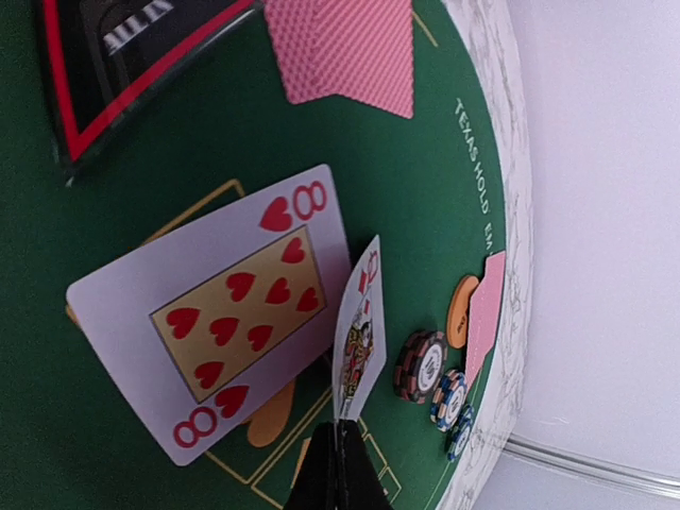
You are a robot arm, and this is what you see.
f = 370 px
Please give distance of pixel (x=217, y=492) from the orange button at (x=462, y=310). Answer not visible if you can't see it.

17.8 cm.

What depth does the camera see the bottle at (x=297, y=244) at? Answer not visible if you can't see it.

not visible

